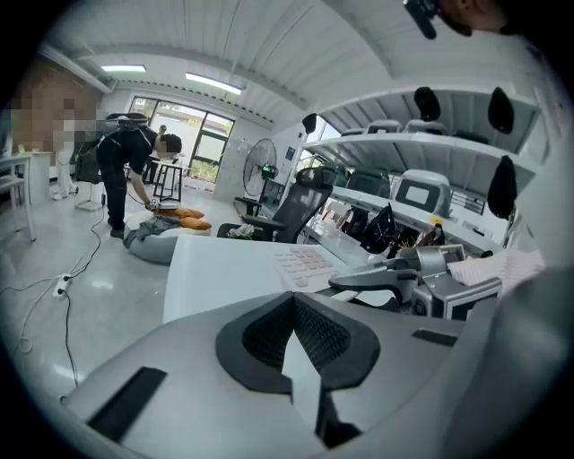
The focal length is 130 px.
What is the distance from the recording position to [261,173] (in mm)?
1701

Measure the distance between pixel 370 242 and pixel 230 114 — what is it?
498.9 cm

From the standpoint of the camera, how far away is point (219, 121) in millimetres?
3311

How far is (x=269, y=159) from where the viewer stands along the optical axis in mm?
1705

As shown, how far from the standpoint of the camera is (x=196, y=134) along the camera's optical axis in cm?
312.9

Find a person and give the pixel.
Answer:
(117, 168)

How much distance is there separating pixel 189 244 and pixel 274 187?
15.303ft

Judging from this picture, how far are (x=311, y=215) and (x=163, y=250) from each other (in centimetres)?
122.7

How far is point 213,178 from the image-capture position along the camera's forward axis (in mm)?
3936

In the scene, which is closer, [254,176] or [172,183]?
[254,176]

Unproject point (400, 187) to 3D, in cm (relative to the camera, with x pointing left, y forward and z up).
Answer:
(-65.1, 64.9, 24.2)

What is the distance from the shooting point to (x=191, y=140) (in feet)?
10.242

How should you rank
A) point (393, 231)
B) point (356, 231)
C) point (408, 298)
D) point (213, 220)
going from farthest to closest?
point (213, 220) > point (356, 231) > point (393, 231) > point (408, 298)

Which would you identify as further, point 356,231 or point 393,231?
point 356,231

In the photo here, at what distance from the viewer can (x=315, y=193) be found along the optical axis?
95.1cm

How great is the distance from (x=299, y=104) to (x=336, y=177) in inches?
102.50

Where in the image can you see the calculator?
[305, 263]

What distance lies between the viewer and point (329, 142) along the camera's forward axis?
3.506 ft

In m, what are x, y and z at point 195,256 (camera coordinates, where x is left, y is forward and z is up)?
(0.243, 0.308, -0.073)
